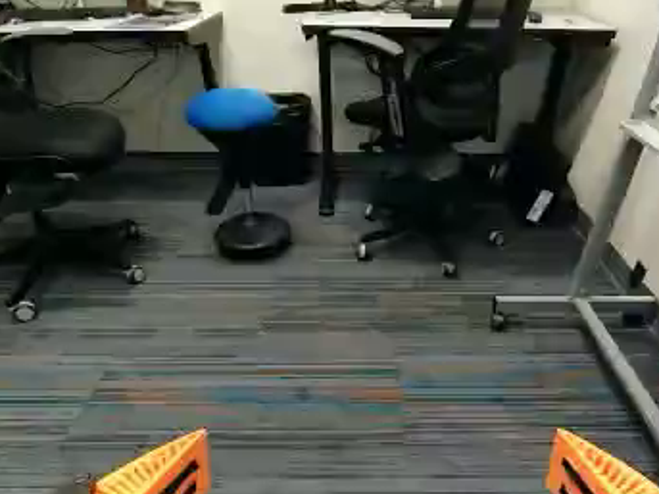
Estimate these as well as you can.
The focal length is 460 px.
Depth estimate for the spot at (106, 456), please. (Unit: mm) 1135 mm.
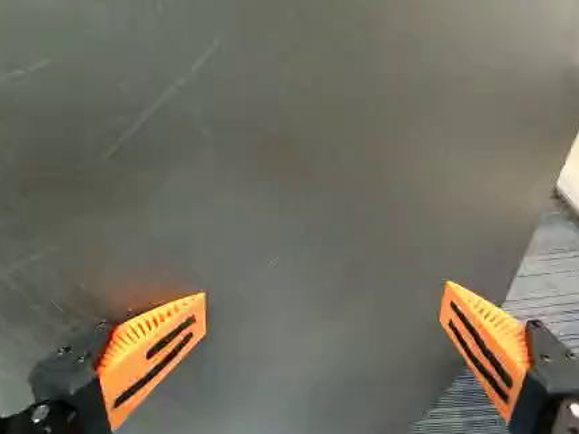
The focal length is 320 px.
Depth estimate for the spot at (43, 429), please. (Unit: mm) 100 mm.
